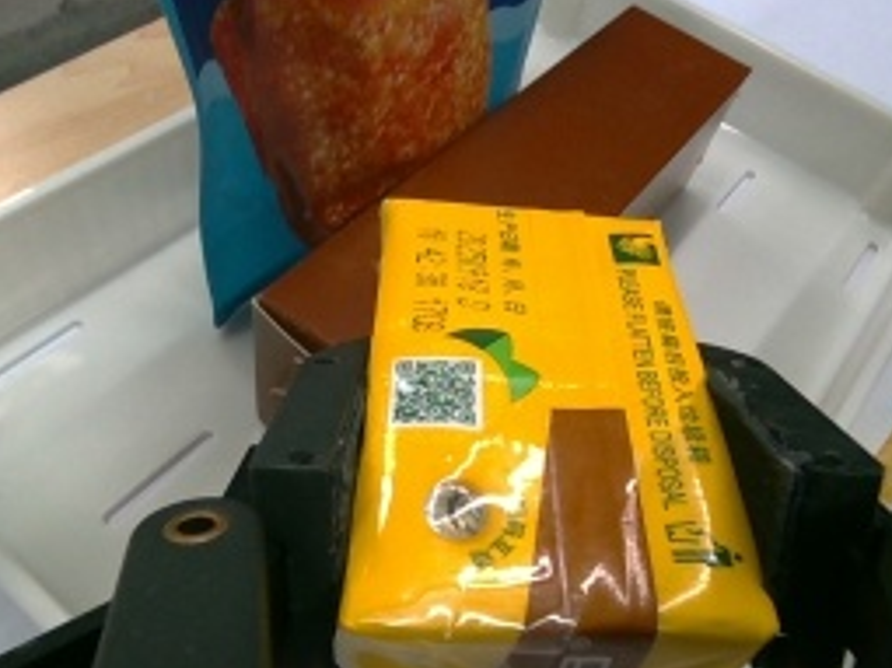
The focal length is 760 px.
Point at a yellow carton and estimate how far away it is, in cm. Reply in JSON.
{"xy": [557, 613], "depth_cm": 6.6}
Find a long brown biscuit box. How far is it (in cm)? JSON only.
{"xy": [592, 145], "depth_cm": 21.7}
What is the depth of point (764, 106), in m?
0.31
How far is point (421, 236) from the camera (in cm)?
10.1
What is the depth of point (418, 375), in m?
0.09
